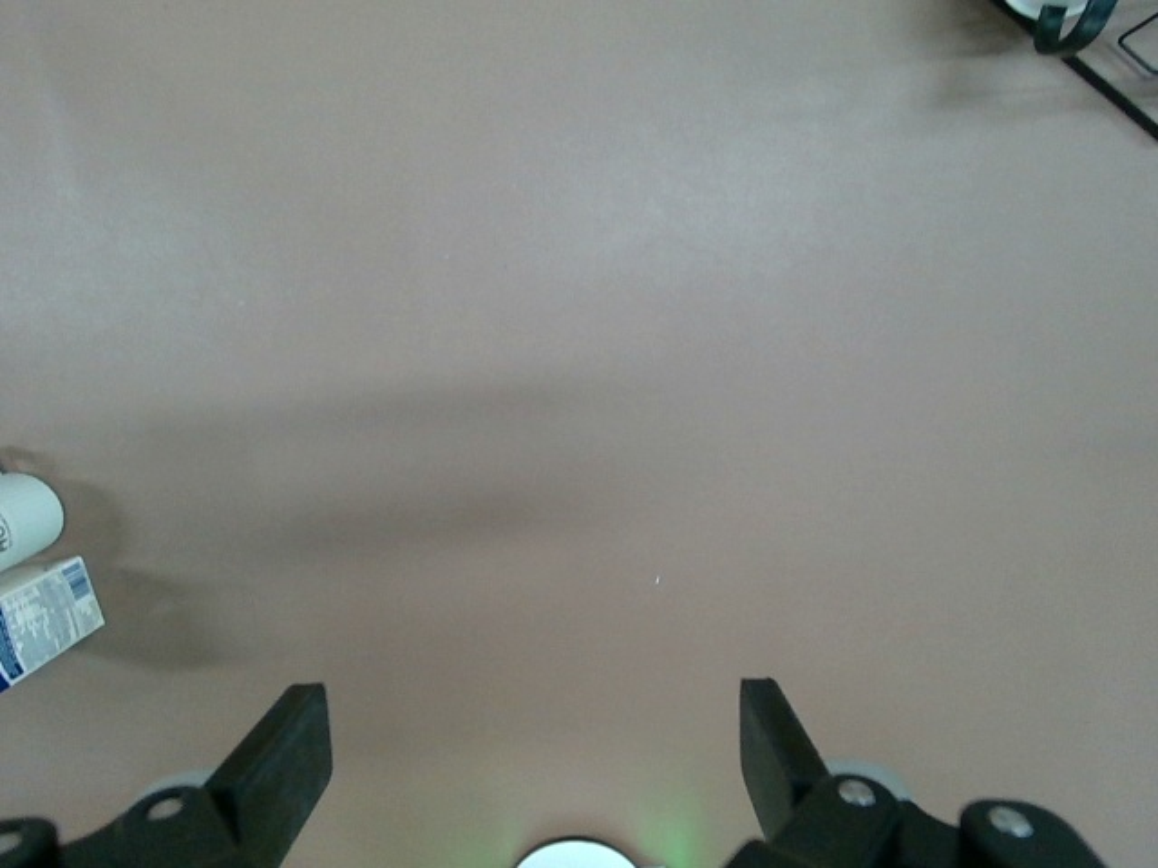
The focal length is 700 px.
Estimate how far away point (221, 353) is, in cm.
61.4
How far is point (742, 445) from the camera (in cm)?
62.3
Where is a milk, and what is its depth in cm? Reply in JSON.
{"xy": [46, 624], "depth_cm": 60.9}
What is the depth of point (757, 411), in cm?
61.5
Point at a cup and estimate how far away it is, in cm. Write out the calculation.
Position in the image: (24, 516)
Endpoints: (32, 476), (32, 557)
Apparent size = 557 - 476 = 81 px
True size ~ 7.3 cm
Distance = focal length * true size / apparent size = 700 * 7.3 / 81 = 63.1 cm
